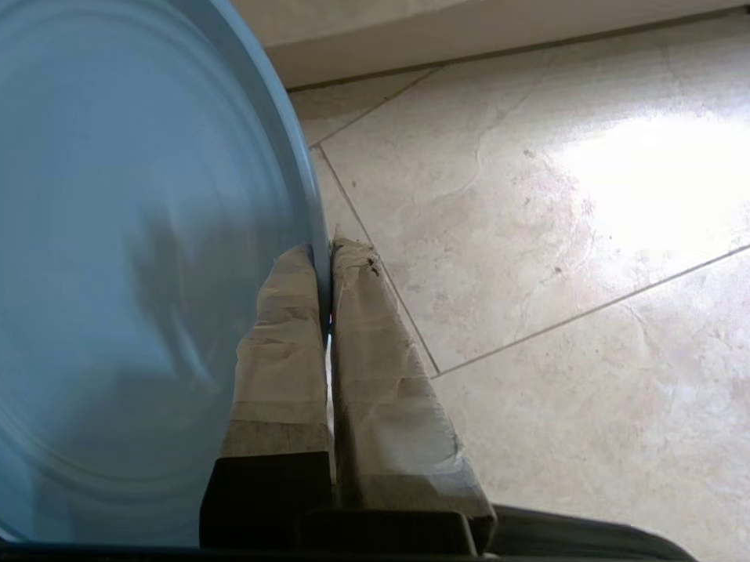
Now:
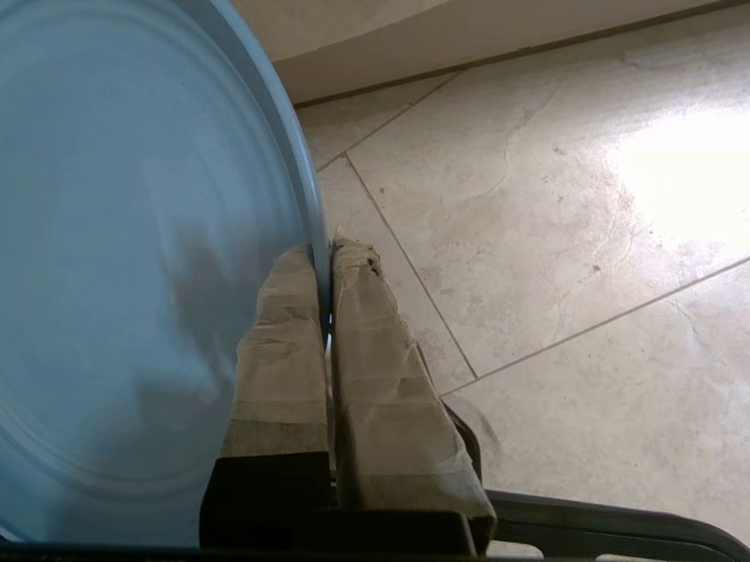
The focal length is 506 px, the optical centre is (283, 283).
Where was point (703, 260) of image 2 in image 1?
[656, 267]
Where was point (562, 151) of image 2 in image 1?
[531, 154]
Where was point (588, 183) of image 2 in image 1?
[555, 187]
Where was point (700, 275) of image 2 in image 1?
[653, 281]
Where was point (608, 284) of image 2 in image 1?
[568, 285]
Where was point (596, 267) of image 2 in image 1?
[558, 269]
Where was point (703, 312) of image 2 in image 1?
[654, 316]
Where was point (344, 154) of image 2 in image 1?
[317, 145]
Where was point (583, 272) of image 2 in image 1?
[545, 273]
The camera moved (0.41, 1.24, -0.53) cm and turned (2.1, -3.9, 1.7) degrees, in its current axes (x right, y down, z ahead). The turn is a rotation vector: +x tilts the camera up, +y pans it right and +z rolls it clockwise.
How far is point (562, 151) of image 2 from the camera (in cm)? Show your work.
Same point in image 1: (531, 154)
Lens distortion: small
With the camera's turn undone = (531, 154) rotated by (-2.1, 3.9, -1.7) degrees = (569, 161)
Disparity in y = 161 − 151 = 10 px
Pixels from centre = 161 − 283 = -122 px
Depth = (focal length × move down − pixels from centre × move ahead) / disparity = (506 × 1.24 − (-122) × (-0.53)) / 10 = (627.44 − 64.66) / 10 = 562.78 / 10 = 56.3 cm
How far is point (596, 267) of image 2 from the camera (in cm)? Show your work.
Same point in image 1: (558, 269)
Lens distortion: small
With the camera's turn undone = (558, 269) rotated by (-2.1, 3.9, -1.7) degrees = (604, 278)
Disparity in y = 278 − 267 = 11 px
Pixels from centre = 278 − 283 = -5 px
Depth = (focal length × move down − pixels from centre × move ahead) / disparity = (506 × 1.24 − (-5) × (-0.53)) / 11 = (627.44 − 2.65) / 11 = 624.79 / 11 = 56.8 cm
